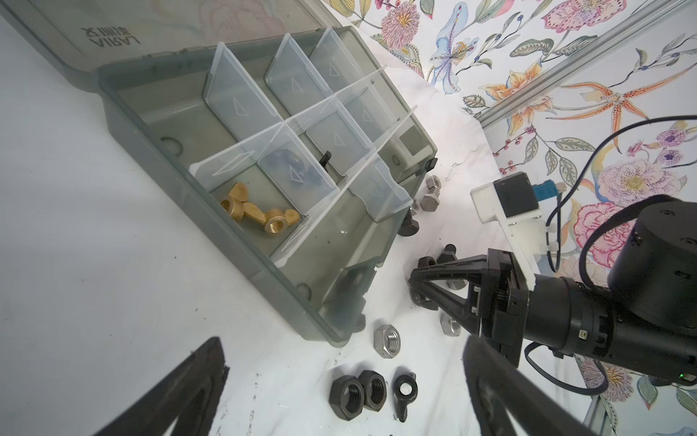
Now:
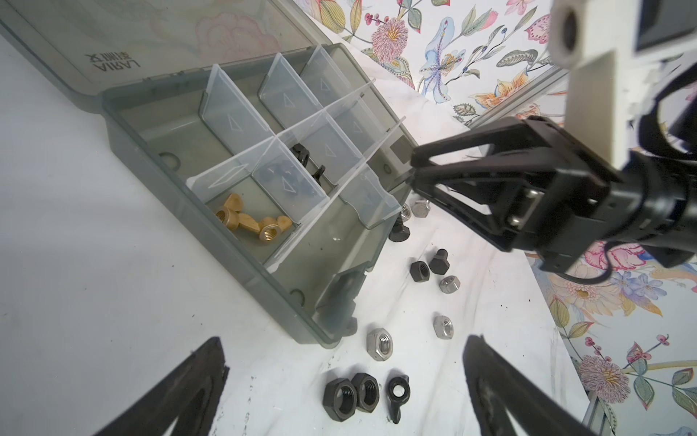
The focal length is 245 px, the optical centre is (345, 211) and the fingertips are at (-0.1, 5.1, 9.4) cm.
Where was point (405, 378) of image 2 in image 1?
[412, 375]
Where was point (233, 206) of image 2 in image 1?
[238, 196]
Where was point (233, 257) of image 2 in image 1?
[239, 250]
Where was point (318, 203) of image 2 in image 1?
[327, 195]
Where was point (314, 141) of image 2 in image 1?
[322, 129]
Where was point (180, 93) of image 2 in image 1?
[183, 74]
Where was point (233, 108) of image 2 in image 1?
[239, 91]
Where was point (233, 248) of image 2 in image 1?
[238, 239]
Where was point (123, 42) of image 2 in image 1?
[122, 19]
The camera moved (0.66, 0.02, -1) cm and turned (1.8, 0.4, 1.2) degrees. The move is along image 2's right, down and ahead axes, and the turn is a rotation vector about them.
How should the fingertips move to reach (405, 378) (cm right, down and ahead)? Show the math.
In image 1: (412, 375)
Lens distortion: small
With the camera's turn undone = (412, 375) rotated by (-1.8, -0.4, -1.2) degrees = (415, 385)
Parallax in x = 415 - 405 = 10 px
Pixels from centre = 415 - 345 = 70 px
Depth = (focal length × move right - pixels from centre × move ahead) / parallax = (245 × 0.66 - 70 × (-1)) / 10 = (161.7 - (-70)) / 10 = 231.7 / 10 = 23.2 cm
Right of the camera ≈ 5.7 cm
Down from the camera ≈ 14.8 cm
Offset = (right, down, depth) - fingertips = (5.7, 14.8, 23.2) - (-0.1, 5.1, 9.4) = (5.8, 9.7, 13.8) cm
Between the fingers? no
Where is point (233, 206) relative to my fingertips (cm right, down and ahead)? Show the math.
In image 1: (238, 196)
Lens distortion: small
With the camera's turn undone = (238, 196) rotated by (-1.8, -0.4, -1.2) degrees = (236, 206)
Parallax in x = 236 - 233 = 3 px, too small to triangulate
Estimated depth ≈ 19.3 cm
Right of the camera = (x - centre x) × depth / focal length = (233 - 345) × 19.3 / 245 = -8.8 cm
Down from the camera = (y - centre y) × depth / focal length = (206 - 211) × 19.3 / 245 = -0.4 cm
Offset = (right, down, depth) - fingertips = (-8.8, -0.4, 19.3) - (-0.1, 5.1, 9.4) = (-8.7, -5.5, 9.9) cm
Between the fingers? no
